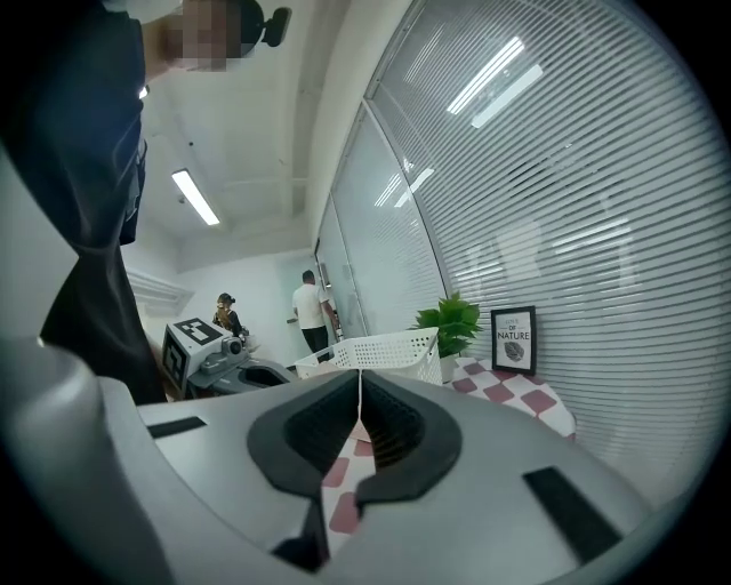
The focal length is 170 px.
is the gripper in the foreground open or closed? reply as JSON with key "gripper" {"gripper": "closed"}
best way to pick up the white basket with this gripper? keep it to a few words Pinch the rim, lift level
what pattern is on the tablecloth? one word Checkered
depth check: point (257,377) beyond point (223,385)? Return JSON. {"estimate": true}
